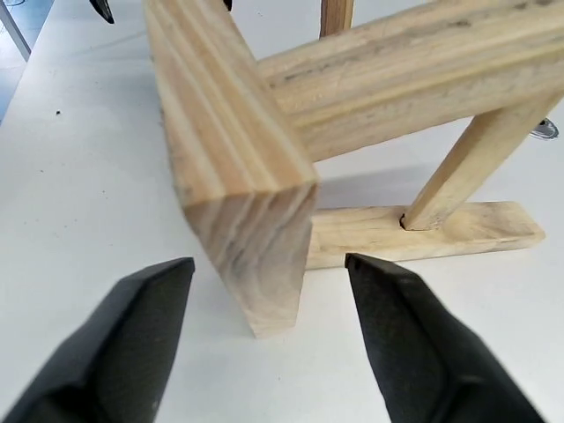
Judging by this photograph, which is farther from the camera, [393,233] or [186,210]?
[393,233]

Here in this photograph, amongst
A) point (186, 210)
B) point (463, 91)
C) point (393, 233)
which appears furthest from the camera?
point (393, 233)

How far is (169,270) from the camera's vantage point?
8.1cm

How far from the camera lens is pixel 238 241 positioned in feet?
0.230

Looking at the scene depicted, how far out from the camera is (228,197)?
58 millimetres

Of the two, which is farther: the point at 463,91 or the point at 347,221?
the point at 347,221

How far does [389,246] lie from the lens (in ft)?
0.586

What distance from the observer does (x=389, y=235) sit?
18.3 centimetres

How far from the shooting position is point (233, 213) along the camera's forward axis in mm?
61

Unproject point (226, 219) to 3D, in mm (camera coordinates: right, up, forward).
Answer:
(-13, 3, 63)

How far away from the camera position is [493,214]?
19.3 cm

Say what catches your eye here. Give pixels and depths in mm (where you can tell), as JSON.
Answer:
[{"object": "tabletop", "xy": [432, 304], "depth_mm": 63}, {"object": "round crossbar", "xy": [454, 175]}]

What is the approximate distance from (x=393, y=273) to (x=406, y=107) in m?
0.049

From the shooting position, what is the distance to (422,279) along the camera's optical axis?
0.071 m

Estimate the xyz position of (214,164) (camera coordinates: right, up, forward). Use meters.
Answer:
(-0.015, 0.015, 0.061)

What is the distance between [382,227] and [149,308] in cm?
15.8

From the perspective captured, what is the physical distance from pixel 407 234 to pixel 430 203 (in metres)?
0.032

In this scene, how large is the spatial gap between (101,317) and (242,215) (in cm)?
3.9
